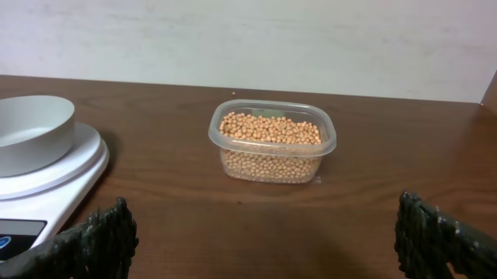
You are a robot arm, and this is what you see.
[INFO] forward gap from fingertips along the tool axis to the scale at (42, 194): 15.4 centimeters
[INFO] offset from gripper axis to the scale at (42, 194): left by 23.3 centimeters, then down by 10.8 centimeters
